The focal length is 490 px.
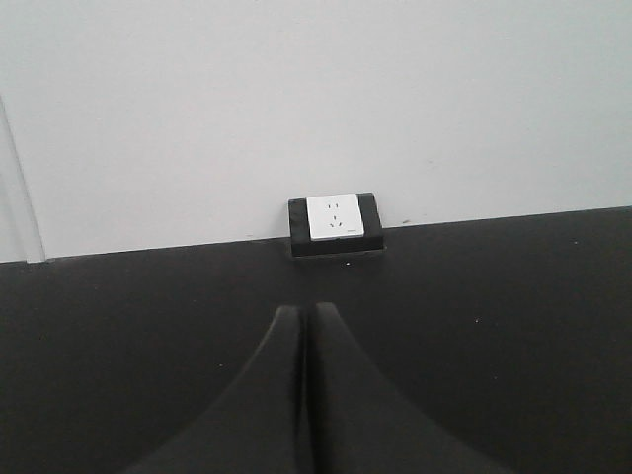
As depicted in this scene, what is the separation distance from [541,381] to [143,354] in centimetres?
41.4

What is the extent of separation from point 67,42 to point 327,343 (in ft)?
2.545

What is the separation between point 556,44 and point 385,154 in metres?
0.307

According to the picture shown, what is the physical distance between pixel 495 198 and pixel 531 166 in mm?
79

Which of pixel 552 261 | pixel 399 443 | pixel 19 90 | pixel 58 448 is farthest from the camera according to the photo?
pixel 19 90

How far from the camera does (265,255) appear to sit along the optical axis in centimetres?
77.9

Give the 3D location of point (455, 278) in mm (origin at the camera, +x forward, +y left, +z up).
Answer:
(658, -205, -85)

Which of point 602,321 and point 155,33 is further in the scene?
point 155,33

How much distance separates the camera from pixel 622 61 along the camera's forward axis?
2.528ft

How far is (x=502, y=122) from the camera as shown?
797 mm

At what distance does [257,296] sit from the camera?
65.5 centimetres

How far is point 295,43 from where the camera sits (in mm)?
739

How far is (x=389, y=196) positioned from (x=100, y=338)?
49.7 centimetres

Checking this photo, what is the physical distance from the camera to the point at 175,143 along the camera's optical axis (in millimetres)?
786

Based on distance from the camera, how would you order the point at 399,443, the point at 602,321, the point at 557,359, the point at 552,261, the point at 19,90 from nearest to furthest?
the point at 399,443, the point at 557,359, the point at 602,321, the point at 552,261, the point at 19,90

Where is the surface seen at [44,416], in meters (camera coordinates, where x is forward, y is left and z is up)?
(0.468, 0.248, -0.192)

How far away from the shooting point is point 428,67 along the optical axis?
76.0cm

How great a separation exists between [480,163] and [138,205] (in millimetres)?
579

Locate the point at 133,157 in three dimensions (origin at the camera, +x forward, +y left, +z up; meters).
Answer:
(0.790, 0.276, 0.095)

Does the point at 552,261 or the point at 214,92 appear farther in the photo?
the point at 214,92

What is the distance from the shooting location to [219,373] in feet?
1.668

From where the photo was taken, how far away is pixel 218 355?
53.7 cm

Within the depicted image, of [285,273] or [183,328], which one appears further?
[285,273]
